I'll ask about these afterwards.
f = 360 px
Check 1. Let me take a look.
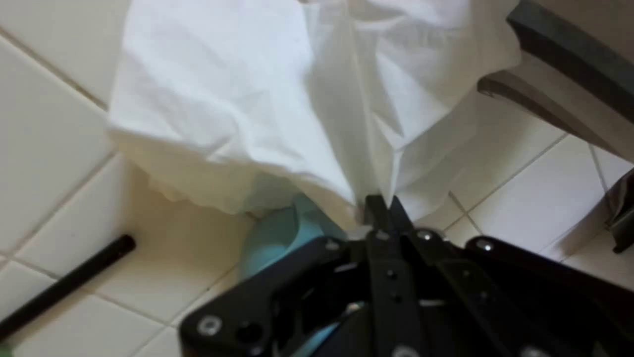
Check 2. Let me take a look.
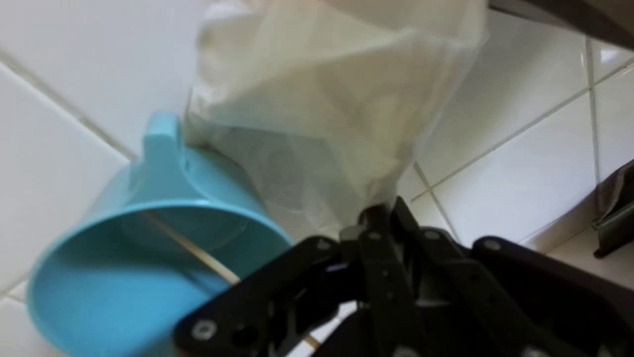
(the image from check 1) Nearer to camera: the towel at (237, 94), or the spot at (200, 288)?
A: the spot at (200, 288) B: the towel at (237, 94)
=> B
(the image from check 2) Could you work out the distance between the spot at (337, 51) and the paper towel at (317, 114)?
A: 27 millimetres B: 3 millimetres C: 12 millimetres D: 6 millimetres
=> A
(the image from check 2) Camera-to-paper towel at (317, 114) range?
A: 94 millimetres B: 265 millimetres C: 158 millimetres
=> C
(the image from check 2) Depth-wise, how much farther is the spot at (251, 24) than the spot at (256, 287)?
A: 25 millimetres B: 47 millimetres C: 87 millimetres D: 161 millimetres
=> B
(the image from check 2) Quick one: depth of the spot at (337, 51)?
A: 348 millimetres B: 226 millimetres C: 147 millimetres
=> C
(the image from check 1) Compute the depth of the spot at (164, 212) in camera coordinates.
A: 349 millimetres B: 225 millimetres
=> B
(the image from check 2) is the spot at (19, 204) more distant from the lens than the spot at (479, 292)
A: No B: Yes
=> B
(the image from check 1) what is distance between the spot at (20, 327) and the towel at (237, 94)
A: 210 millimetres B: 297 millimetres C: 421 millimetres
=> A
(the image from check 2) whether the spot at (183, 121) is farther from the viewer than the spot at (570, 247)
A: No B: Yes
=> A
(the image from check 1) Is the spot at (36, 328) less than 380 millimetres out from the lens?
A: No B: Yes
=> B
